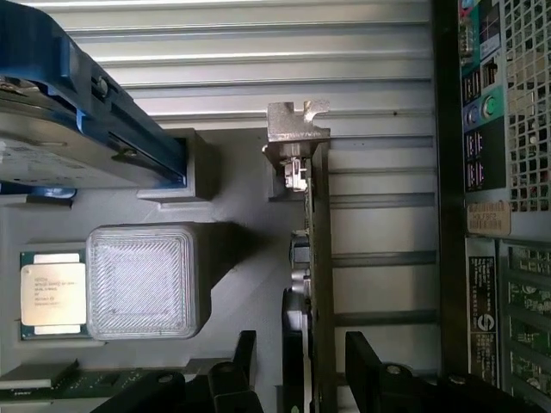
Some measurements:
### I need to know if the block near (142, 279) is closer than 3 cm to the camera.
no

### How far is the drive near (52, 146) from me, looking through this camera (centimeters)? Number only.
11.6

### For this image, determine the depth of pixel (120, 218). Report lengths in centimeters. Number only.
22.0

